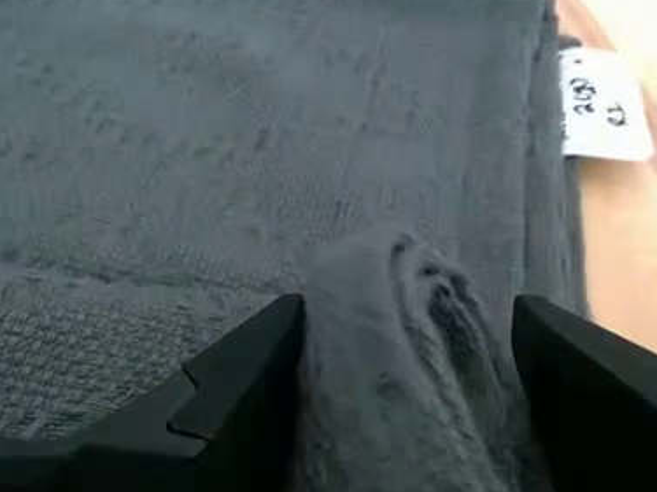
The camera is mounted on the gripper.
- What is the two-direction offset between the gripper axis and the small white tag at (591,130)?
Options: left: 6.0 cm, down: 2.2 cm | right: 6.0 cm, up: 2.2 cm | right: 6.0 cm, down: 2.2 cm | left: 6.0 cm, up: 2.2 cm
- right: 6.0 cm, up: 2.2 cm
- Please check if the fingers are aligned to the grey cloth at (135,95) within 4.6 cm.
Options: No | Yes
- No
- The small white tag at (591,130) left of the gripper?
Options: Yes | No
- No
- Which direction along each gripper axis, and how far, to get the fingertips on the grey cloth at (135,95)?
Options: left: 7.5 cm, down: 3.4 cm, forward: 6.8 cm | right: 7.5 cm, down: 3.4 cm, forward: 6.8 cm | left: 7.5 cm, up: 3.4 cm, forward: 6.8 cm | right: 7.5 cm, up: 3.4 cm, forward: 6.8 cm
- left: 7.5 cm, up: 3.4 cm, forward: 6.8 cm
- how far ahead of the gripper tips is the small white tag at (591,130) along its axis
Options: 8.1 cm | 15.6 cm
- 8.1 cm
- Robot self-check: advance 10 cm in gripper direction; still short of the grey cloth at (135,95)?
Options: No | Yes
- No
